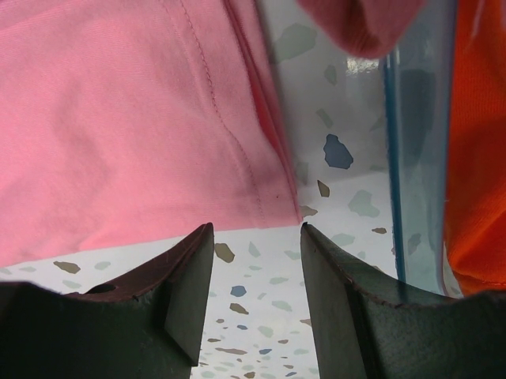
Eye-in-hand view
Query: Because of the cloth at pixel (x=366, y=28), which side of the frame is the risky lane, left or right?
Result: Right.
Query: Sliding the cloth at pixel (x=366, y=28) straight sideways out of the frame, which way is the shorter trip, left or right?
Result: Right.
